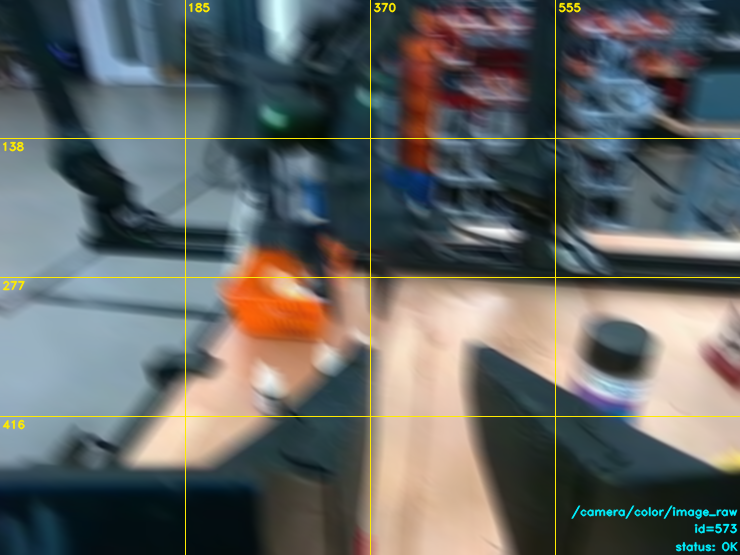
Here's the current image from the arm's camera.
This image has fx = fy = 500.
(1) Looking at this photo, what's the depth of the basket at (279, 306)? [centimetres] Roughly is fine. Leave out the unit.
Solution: 52
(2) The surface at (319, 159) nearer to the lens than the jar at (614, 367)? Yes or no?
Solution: no
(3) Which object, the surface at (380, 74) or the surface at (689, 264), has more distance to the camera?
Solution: surface at (689, 264)
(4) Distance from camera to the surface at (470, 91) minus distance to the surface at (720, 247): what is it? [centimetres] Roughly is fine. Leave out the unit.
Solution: 146
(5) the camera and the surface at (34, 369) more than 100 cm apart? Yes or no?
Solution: yes
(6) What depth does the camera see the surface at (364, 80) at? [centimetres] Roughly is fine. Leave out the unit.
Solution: 39
